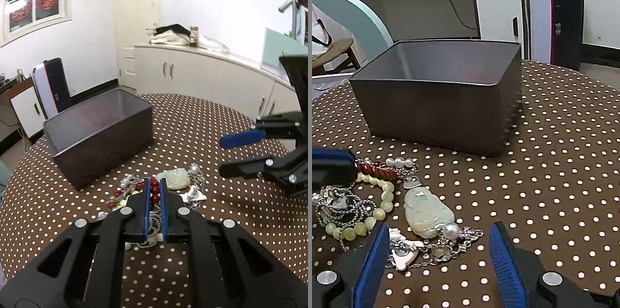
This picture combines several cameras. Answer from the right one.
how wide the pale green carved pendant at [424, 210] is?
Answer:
Roughly 0.028 metres.
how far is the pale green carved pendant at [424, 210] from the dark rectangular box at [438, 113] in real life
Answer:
Roughly 0.079 metres.
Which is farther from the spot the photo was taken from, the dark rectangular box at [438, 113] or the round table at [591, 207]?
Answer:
The dark rectangular box.
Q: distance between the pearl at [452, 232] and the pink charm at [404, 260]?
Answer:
Roughly 0.035 metres.
